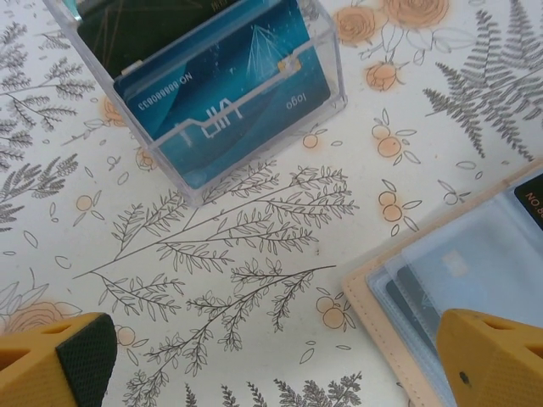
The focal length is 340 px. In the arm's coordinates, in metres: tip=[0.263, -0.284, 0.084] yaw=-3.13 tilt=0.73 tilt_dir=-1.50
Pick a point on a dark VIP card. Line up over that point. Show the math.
Dark VIP card: pixel (529, 194)
Spot straight below the gripper: (283, 316)
Gap right in the picture ~ 0.122 m
Gap up in the picture ~ 0.056 m
Picture right, in the arm's axes = (cos(yaw), sin(yaw)) = (cos(-3.13), sin(-3.13)) = (-1.000, -0.012)
Picture up, in the arm's axes = (-sin(yaw), cos(yaw)) = (0.012, -1.000)
Move = gap right * picture right + gap up * picture up = 0.122 * (-1.000, -0.012) + 0.056 * (0.012, -1.000) = (-0.121, -0.057) m
New position = tip + move = (0.263, -0.284) + (-0.121, -0.057) = (0.142, -0.341) m
Length of the move = sqrt((-0.121)**2 + (-0.057)**2) = 0.134 m
Lined up before moving (within 0.02 m)? 0.134 >= 0.02, so no
